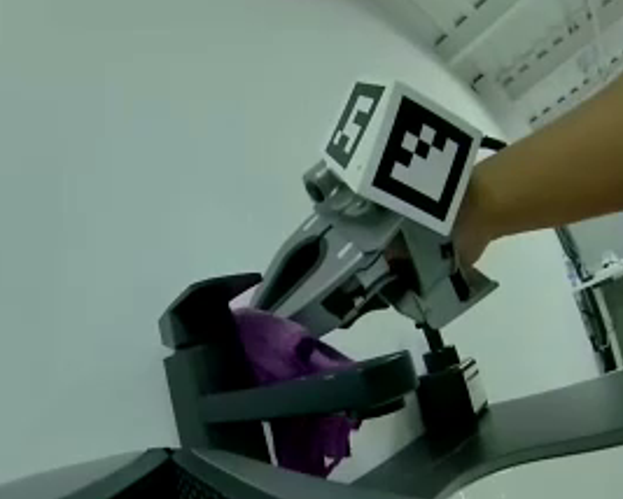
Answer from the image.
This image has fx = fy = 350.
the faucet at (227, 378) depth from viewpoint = 19.6 cm
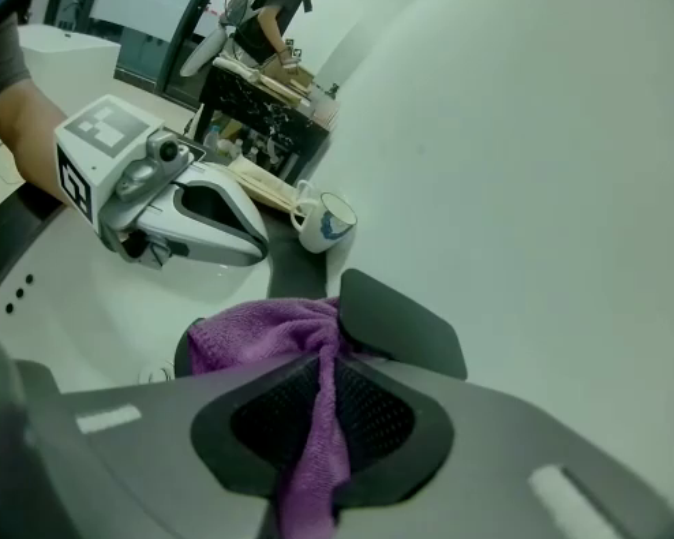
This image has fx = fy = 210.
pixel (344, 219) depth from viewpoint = 32.7 cm
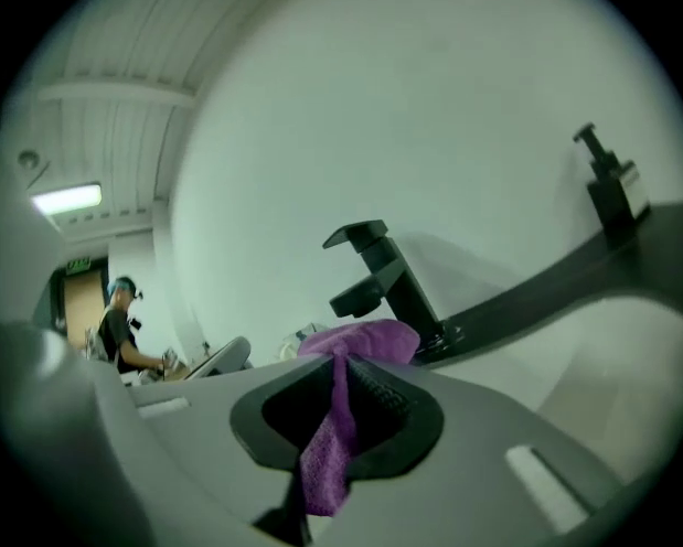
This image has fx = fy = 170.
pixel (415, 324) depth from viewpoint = 19.5 cm
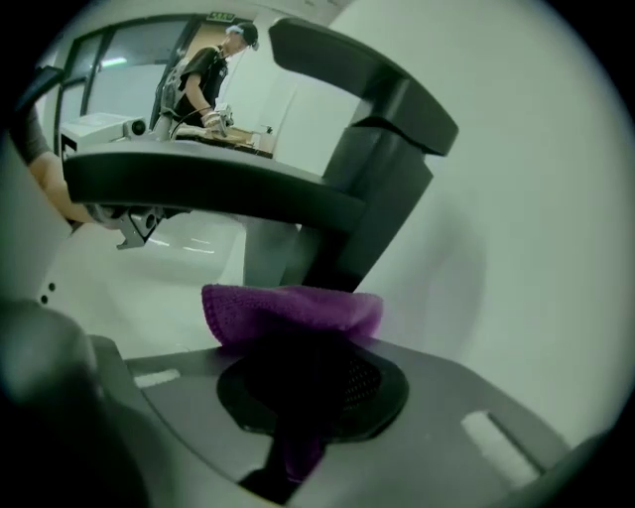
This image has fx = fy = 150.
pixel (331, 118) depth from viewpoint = 24.3 cm
